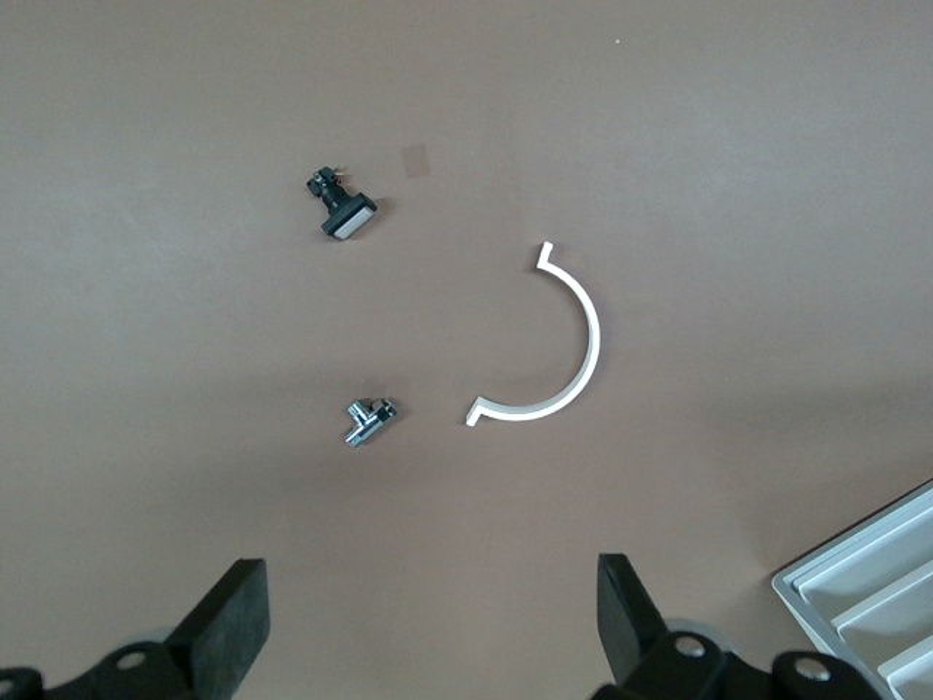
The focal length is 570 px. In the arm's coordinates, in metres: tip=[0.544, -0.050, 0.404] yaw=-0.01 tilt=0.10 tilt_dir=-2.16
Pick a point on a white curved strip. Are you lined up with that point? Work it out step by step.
White curved strip: pixel (484, 407)
Going straight down, the gripper lands at: (483, 347)
Offset right in the image ≈ 0.001 m
Offset up in the image ≈ -0.057 m
Image right, in the arm's axes = (cos(yaw), sin(yaw)) = (cos(-0.01), sin(-0.01)) = (1.000, -0.010)
Image up, in the arm's axes = (-sin(yaw), cos(yaw)) = (0.010, 1.000)
Move = offset right × image right + offset up × image up = 0.001 × (1.000, -0.010) + (-0.057) × (0.010, 1.000) = (0.000, -0.057) m
Target = tip + move = (0.544, -0.050) + (0.000, -0.057) = (0.544, -0.107) m
Distance to move = √(0.000² + (-0.057)²) = 0.057 m
Lined up (within 0.02 m)? 0.057 ≥ 0.02, so no
